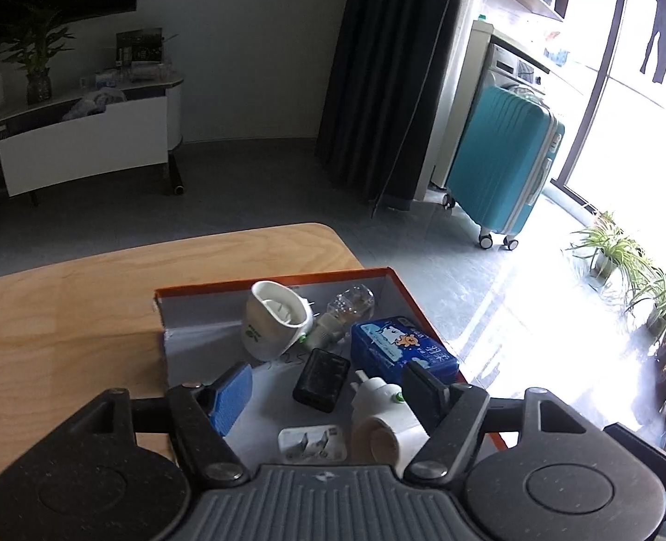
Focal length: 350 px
Operator: Please verify whether the lens is less than 0.1 meters from the wooden tabletop near (60, 316).
Robot: No.
Operator: Find the real distance, not the image one, between the dark curtain near (390, 79) and the blue tin near (401, 351). Give it in meters. Round it.
Robot: About 1.04 meters.
Operator: the depth at the dark curtain near (390, 79)? Give it in meters. Round it.
Robot: About 1.01 meters.
